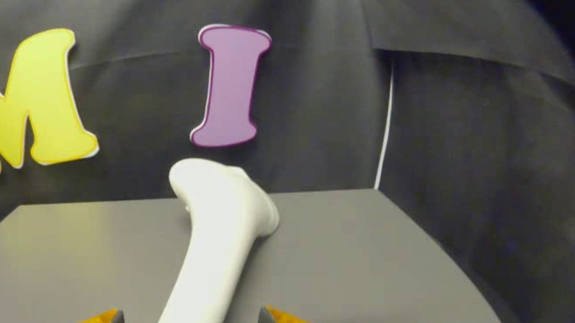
I want to know how far the spot at (144, 58) is from the camera.
45 cm

What distance separates the spot at (219, 10) from the camera?
47 cm

What's the depth to the spot at (368, 91)?
57 cm

I'd like the distance from the camera to the spot at (313, 249).
23 cm

Please report the distance between the lens and the spot at (398, 247).
25 cm

Need to know the nearer one: the spot at (51, 65) or the spot at (111, 197).
the spot at (51, 65)

How much distance lies between the spot at (111, 197) and the spot at (398, 247), point to point?
55 cm

